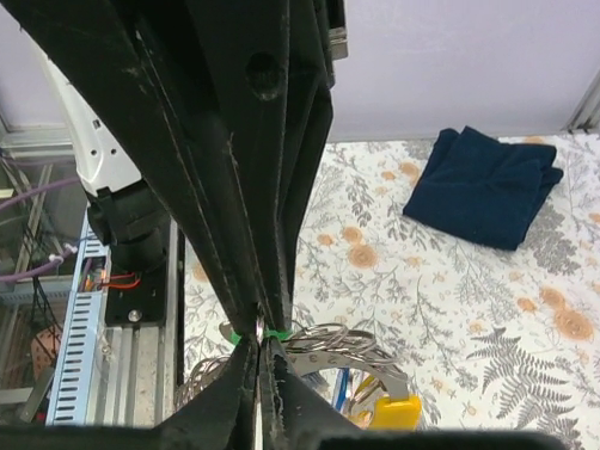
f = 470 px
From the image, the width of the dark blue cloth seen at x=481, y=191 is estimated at 17 cm.
